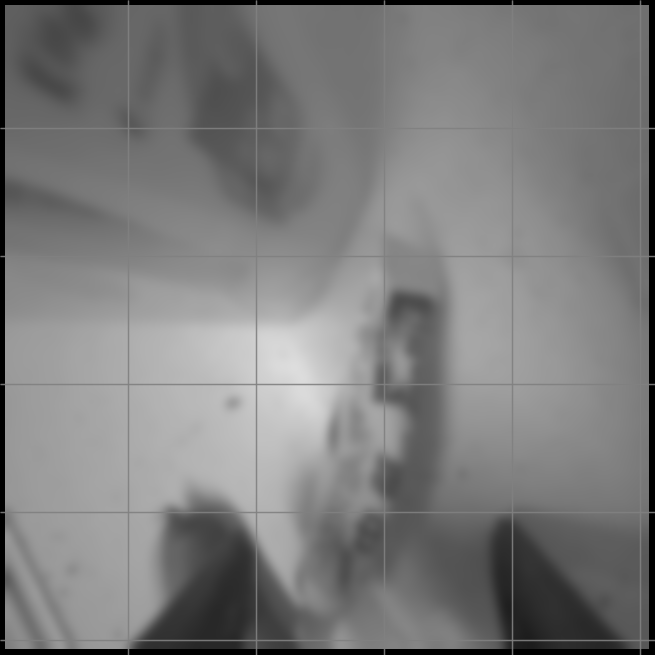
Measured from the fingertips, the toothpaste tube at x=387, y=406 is 4.1 cm away.
